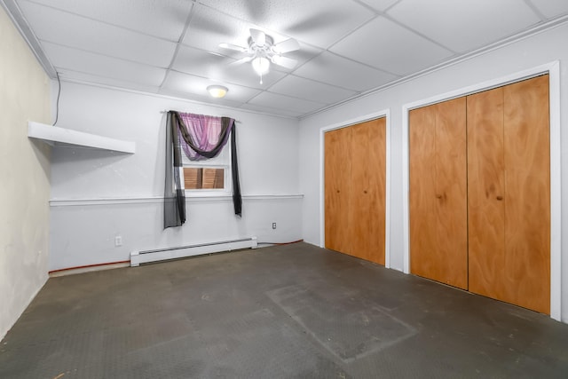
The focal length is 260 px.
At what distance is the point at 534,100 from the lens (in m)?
2.34

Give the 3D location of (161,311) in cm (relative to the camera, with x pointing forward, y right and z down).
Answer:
(240, -113, 114)

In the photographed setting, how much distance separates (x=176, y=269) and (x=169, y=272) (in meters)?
0.14

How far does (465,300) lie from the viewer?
2.61 metres

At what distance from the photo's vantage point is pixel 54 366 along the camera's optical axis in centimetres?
167

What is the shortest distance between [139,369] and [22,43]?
2.91 metres

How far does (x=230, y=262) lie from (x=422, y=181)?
2.87m

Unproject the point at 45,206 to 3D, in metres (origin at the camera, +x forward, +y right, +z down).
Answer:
(3.04, -2.80, 0.20)

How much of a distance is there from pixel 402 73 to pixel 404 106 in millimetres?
421

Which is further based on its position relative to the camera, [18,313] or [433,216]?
[433,216]

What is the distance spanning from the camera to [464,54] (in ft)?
8.77

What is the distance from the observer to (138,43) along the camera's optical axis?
246cm

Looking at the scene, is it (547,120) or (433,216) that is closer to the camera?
(547,120)

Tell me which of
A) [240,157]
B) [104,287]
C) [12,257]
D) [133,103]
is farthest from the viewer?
[240,157]

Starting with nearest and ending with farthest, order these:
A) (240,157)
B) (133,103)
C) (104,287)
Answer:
(104,287) → (133,103) → (240,157)

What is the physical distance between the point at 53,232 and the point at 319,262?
3.51 m

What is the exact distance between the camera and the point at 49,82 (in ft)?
10.5

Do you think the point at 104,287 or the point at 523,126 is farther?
the point at 104,287

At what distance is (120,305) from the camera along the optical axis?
8.24 ft

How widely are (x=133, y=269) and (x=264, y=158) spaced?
274 cm

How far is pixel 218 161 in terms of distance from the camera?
443 cm

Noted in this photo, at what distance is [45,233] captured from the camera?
120 inches

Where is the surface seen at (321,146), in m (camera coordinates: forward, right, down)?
(4.72, 0.69, -0.78)
